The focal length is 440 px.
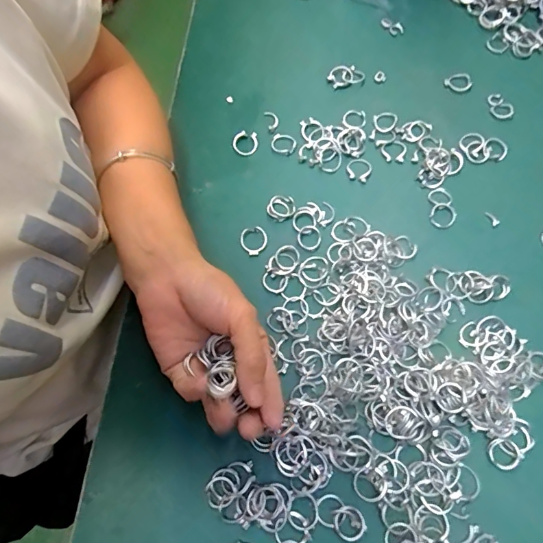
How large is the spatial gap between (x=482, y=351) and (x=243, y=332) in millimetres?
188

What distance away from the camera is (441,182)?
38.7 cm

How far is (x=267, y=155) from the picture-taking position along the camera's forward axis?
39.9 cm

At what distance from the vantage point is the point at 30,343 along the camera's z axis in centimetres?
23.4

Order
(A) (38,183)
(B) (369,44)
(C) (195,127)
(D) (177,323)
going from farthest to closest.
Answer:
(B) (369,44) → (C) (195,127) → (D) (177,323) → (A) (38,183)

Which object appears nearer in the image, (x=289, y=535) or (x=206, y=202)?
(x=289, y=535)

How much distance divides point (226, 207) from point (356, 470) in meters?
0.229

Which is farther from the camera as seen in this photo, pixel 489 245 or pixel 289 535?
pixel 489 245

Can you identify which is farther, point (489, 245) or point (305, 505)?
point (489, 245)

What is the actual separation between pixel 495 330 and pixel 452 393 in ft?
0.222

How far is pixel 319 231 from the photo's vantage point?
1.204ft

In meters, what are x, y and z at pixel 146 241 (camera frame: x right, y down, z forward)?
(-0.084, -0.020, 0.293)

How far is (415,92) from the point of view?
0.428 meters

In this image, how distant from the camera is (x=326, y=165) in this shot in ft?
1.288

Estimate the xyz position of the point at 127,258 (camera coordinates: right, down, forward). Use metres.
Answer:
(-0.097, -0.009, 0.294)

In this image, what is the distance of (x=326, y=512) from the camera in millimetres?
290

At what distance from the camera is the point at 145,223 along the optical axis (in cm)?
29.9

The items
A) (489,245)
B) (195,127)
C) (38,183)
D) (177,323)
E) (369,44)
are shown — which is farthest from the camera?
(369,44)

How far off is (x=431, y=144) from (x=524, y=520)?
304 millimetres

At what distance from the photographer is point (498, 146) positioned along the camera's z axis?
0.401 metres

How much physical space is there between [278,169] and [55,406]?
27.1 cm

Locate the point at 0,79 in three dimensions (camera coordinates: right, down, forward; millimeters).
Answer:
(-135, -95, 217)

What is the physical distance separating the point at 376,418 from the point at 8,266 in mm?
246
